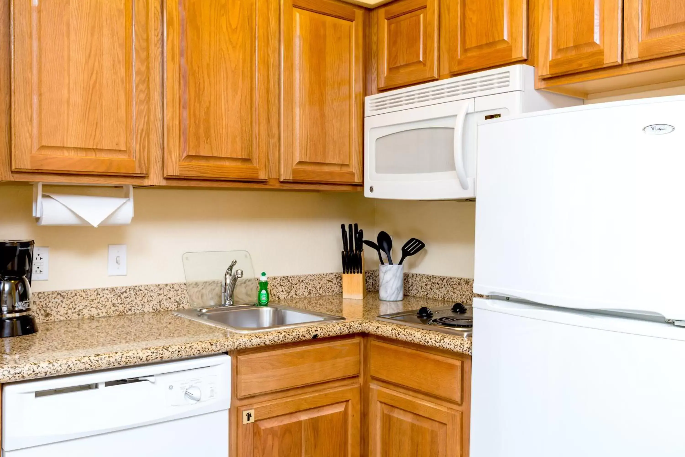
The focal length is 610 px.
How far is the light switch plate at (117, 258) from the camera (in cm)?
221.9
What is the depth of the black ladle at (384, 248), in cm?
265.2
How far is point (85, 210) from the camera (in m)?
1.978
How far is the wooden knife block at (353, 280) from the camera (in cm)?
266.2
